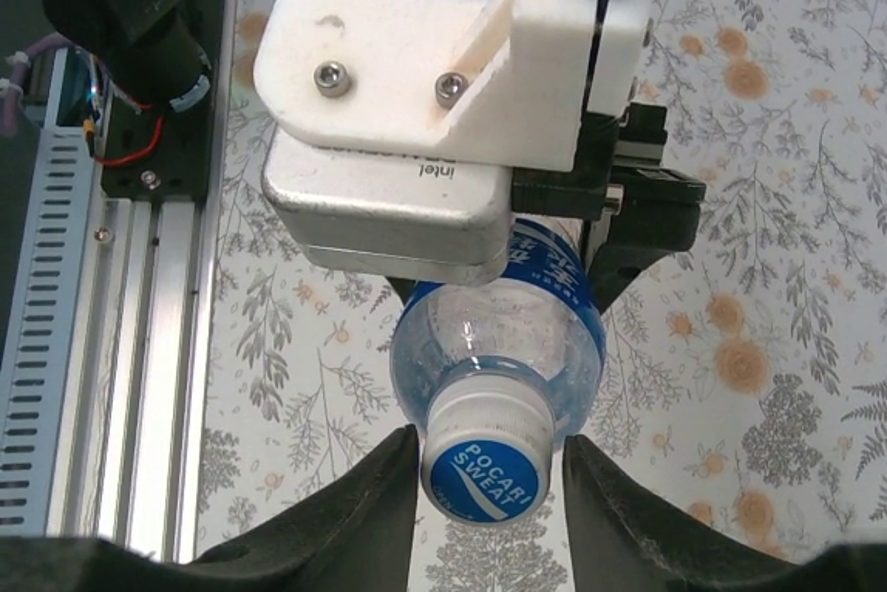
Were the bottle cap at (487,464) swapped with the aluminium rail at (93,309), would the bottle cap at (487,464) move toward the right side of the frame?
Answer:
no
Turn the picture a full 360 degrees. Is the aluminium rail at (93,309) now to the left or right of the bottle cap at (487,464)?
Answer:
left
